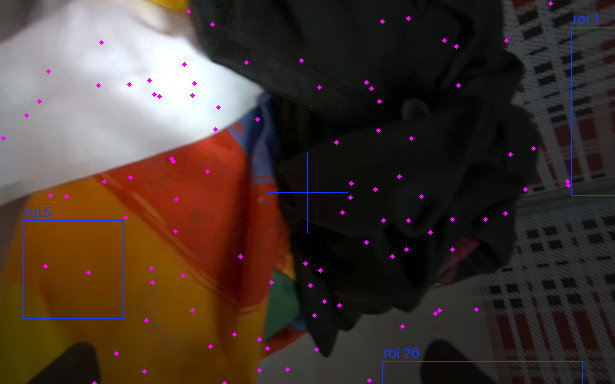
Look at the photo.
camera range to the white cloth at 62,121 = 12.4 centimetres
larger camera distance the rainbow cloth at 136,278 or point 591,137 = point 591,137
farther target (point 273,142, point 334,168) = point 273,142
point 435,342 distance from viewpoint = 10.1 centimetres
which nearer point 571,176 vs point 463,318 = point 463,318
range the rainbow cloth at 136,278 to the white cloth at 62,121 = 6.7 centimetres
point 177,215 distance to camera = 14.0 centimetres
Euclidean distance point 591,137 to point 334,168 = 78.2 centimetres
